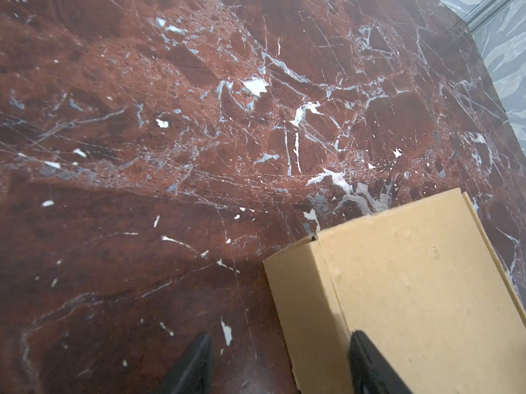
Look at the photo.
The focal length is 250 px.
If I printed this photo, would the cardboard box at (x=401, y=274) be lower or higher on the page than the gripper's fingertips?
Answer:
Higher.
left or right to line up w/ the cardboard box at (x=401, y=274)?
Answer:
Right.
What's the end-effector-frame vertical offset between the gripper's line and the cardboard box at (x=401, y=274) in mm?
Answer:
Up 4 mm.
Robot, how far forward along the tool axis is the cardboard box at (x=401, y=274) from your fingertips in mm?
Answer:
33 mm.
